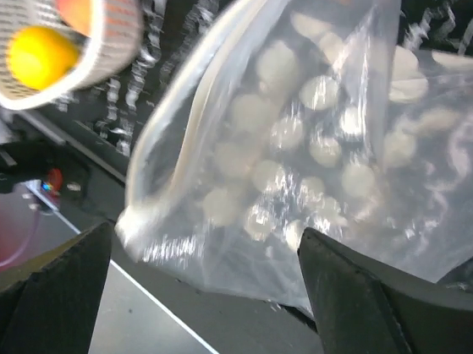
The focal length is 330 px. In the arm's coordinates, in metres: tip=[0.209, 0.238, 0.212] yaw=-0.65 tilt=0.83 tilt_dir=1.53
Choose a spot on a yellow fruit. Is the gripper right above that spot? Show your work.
Yellow fruit: at (41, 56)
Where the gripper would land: (315, 170)
Offset right in the image ≈ -0.306 m
Offset up in the image ≈ 0.124 m
Image right, in the arm's axes = (cos(yaw), sin(yaw)) = (cos(-0.65), sin(-0.65)) = (0.796, -0.605)
Image up, in the arm's axes = (-sin(yaw), cos(yaw)) = (0.605, 0.796)
Move = offset right × image right + offset up × image up = -0.306 × (0.796, -0.605) + 0.124 × (0.605, 0.796) = (-0.169, 0.284) m
New position = tip + move = (0.209, 0.238) + (-0.169, 0.284) = (0.040, 0.522) m
Length of the move = √((-0.169)² + 0.284²) = 0.330 m
Lined up (within 0.02 m)? 0.330 ≥ 0.02, so no
